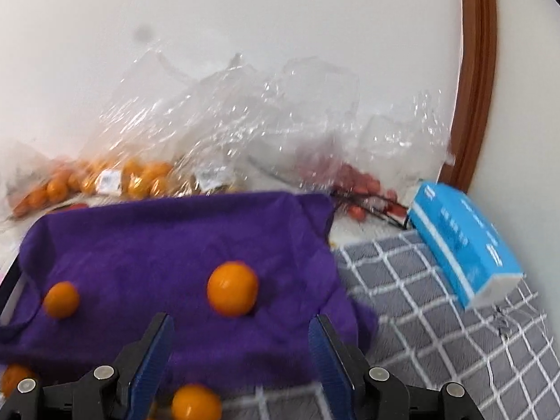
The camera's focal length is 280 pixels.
Which way, right or left, should you tell someone standing in front of the camera and facing it to turn so the smaller orange at (62, 300) is straight ahead?
a. left
b. right
b.
Would it be false to say the blue tissue pack at (472, 275) is to the right of the smaller orange at (62, 300) from the camera's view?
a. yes
b. no
b.
With pixel columns counted from the left edge, is the centre column minus the purple towel at (135, 259)'s column positive or negative?
a. negative
b. positive
b.
To put the blue tissue pack at (472, 275) dead centre, is aiming the camera a bit more to the right the correct fix?
a. yes
b. no
a.
